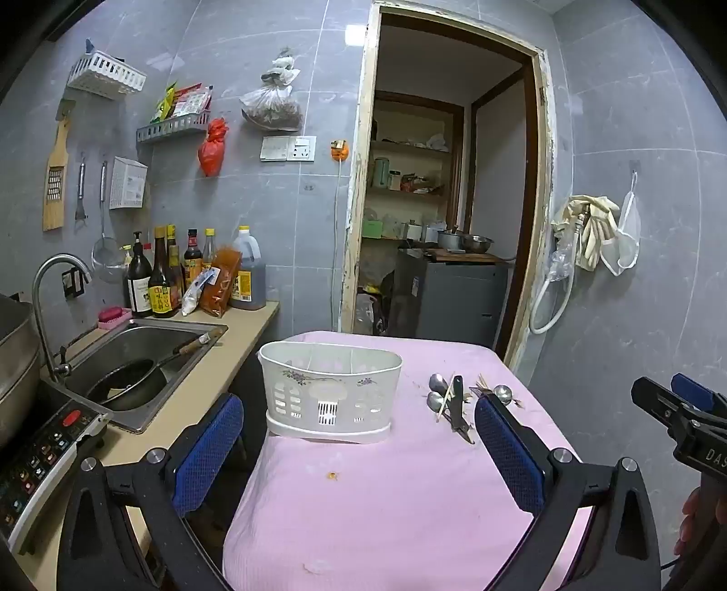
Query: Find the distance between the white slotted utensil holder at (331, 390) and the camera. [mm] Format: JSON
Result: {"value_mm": 341}
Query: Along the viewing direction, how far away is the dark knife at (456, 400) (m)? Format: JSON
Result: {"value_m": 0.485}
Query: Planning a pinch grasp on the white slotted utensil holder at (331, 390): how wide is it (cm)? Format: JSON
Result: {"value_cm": 17.9}
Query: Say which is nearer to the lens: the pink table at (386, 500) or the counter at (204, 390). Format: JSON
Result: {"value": "pink table"}
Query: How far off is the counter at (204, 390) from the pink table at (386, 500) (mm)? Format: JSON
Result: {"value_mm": 352}
